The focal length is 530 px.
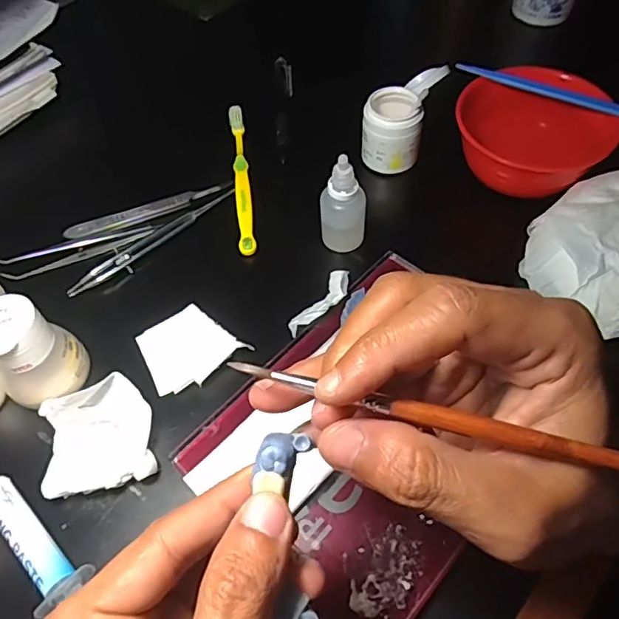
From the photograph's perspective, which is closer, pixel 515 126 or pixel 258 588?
pixel 258 588

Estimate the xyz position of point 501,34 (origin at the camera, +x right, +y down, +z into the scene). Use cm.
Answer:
(21.8, -31.4, 60.7)

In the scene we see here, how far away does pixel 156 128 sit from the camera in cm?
60.4

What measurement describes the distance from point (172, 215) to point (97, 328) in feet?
0.331

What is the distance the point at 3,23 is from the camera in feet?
1.602

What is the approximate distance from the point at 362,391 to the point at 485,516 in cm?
5.0

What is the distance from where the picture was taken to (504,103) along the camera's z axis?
0.411m

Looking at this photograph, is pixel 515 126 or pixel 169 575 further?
pixel 515 126

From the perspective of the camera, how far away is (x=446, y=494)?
15.4cm

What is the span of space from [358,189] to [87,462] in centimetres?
23.4

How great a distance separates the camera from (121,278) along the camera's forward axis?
0.383m

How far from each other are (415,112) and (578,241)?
0.483ft

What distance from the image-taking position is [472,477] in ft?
0.513

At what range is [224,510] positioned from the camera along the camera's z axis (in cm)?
17.5

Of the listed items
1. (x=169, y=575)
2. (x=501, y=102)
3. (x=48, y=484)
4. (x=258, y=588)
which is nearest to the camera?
(x=258, y=588)

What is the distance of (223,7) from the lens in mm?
563

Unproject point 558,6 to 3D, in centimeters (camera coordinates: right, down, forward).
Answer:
(23.9, -29.2, 51.2)

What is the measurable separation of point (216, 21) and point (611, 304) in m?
0.482

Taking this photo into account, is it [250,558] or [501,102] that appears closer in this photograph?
[250,558]

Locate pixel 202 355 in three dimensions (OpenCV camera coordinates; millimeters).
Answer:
(-68, 29, 338)

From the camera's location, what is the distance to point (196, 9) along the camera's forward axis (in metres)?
0.567

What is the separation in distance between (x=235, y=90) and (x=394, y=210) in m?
0.269

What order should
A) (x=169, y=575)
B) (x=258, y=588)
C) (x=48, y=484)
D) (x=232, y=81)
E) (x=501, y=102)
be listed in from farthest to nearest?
(x=232, y=81)
(x=501, y=102)
(x=48, y=484)
(x=169, y=575)
(x=258, y=588)
